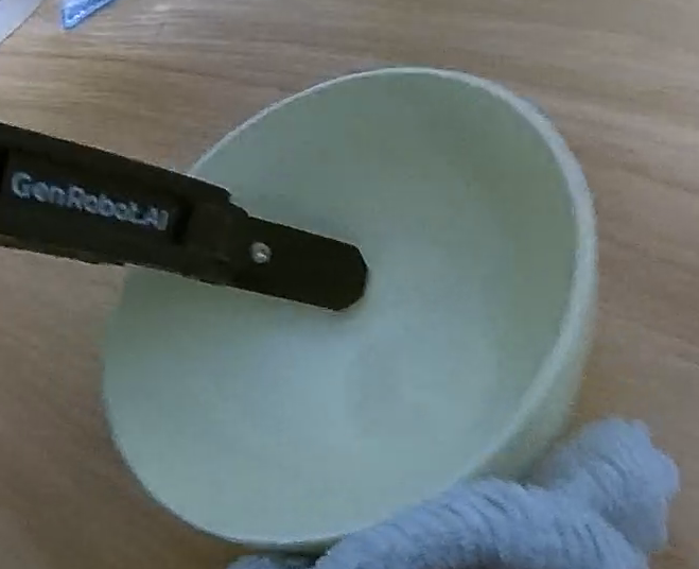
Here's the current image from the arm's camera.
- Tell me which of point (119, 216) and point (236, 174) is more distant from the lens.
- The more distant is point (236, 174).
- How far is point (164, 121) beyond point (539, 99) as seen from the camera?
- Point (164, 121) sits 3.9 in further back.
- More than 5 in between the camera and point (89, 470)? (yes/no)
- yes
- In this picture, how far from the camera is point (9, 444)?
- Close to 12.4 in.
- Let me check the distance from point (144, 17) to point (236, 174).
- Best guess: 11.2 in.
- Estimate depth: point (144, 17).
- Close to 17.1 in.
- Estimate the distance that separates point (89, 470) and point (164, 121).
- ~6.8 in
